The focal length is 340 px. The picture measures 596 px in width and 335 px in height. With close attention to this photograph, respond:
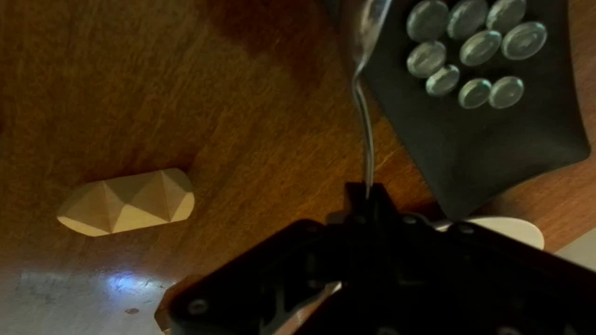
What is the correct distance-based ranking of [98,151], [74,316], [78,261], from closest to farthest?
[98,151], [78,261], [74,316]

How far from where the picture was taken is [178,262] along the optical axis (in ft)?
0.920

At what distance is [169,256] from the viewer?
0.273 meters

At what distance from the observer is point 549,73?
0.196 m

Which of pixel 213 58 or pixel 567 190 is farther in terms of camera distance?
pixel 567 190

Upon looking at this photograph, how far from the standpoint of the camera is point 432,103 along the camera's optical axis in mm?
204

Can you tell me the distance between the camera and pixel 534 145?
8.76 inches

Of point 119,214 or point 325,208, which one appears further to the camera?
point 325,208

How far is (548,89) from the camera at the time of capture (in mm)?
202

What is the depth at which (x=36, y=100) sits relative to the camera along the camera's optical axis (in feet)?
0.550

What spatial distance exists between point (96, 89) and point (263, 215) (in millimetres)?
138

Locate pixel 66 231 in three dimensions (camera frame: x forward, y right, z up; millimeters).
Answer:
(233, -159, -43)

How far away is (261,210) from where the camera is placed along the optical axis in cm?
25.4

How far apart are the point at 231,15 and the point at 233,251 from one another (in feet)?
0.625

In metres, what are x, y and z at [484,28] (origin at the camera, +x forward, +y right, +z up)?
(0.171, 0.092, 0.070)

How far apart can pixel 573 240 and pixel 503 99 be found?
33.1cm

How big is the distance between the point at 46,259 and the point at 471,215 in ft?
1.068
